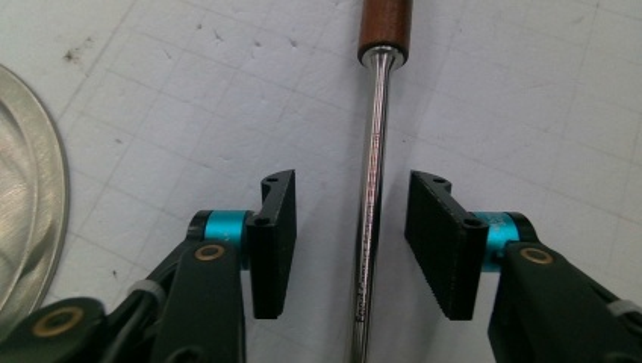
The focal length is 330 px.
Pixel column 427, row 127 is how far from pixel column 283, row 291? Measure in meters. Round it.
0.08 meters.
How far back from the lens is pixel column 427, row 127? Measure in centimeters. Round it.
12 centimeters.
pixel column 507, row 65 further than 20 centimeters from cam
No.
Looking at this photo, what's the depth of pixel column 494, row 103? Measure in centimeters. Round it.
12 centimeters.
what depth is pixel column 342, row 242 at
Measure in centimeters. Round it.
11 centimeters.
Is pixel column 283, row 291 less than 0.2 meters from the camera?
Yes.
